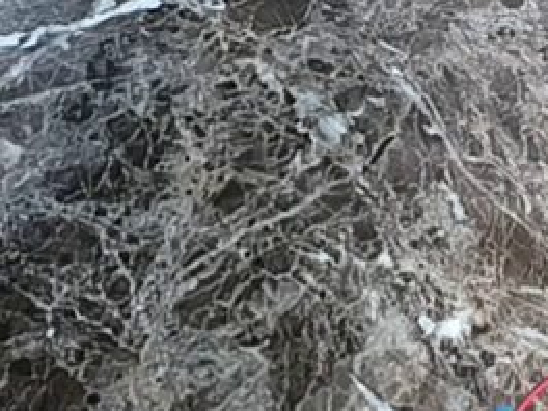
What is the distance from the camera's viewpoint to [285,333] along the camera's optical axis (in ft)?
0.667

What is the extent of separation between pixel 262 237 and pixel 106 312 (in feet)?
0.174

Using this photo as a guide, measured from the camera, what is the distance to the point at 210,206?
21.8 centimetres

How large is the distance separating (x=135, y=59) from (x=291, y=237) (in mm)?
83

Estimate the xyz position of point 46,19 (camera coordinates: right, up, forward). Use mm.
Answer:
(-81, 66, 240)

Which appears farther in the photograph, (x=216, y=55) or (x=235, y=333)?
(x=216, y=55)

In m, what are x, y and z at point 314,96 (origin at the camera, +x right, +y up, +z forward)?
(0.015, 0.039, 0.252)

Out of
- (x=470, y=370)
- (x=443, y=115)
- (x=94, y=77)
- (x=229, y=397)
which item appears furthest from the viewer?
(x=443, y=115)

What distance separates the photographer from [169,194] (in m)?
0.217

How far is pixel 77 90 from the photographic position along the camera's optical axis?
0.228 metres

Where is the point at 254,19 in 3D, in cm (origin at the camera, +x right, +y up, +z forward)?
(-0.7, 7.0, 26.5)

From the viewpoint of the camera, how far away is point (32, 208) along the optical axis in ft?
0.663

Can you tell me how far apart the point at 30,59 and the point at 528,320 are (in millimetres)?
189

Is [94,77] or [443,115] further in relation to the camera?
[443,115]

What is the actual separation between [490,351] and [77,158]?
143 millimetres

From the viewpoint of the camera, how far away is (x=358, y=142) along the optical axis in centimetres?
24.7

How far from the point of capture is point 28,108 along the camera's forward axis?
219mm

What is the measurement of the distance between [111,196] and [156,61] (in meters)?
0.058

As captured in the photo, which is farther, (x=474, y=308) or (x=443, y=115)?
(x=443, y=115)

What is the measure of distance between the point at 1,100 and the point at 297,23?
0.117m

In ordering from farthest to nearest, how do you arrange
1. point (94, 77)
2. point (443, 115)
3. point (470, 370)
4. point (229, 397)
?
point (443, 115)
point (94, 77)
point (470, 370)
point (229, 397)

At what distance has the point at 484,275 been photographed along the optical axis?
0.757ft

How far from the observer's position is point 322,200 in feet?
0.754
